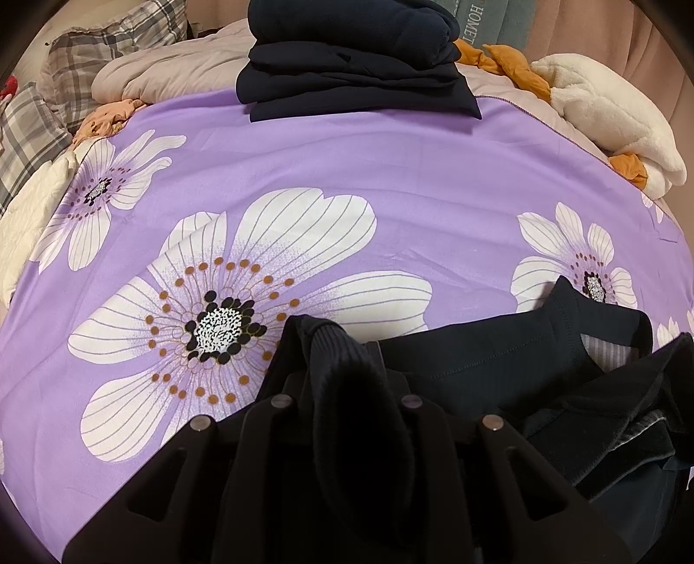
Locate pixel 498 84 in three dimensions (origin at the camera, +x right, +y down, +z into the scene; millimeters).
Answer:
(252, -334, 297)

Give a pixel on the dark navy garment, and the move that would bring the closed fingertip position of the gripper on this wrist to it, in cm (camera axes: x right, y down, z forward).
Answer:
(499, 347), offset (9.6, 0.5, 1.6)

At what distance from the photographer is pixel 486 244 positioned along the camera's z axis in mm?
196

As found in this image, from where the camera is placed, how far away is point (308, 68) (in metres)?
0.242

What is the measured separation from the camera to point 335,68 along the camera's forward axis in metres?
0.240

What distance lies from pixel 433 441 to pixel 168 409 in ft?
0.470

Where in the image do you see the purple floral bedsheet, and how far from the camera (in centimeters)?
[391,182], 22.0 centimeters

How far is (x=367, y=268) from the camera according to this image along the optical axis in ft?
0.577

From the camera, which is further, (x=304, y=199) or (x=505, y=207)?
(x=505, y=207)

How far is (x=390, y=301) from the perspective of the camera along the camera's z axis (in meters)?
0.166

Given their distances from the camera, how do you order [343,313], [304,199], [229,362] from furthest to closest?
[304,199]
[343,313]
[229,362]

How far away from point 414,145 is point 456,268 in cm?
15.7

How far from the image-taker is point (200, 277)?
6.09 inches

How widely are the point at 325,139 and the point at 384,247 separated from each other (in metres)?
0.144

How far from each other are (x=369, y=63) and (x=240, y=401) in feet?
1.149

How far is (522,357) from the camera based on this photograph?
0.142 meters

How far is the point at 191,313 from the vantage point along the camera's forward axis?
0.148m

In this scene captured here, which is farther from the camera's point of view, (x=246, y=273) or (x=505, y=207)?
(x=505, y=207)

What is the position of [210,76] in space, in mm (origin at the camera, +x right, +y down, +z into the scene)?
(-222, -337, 290)
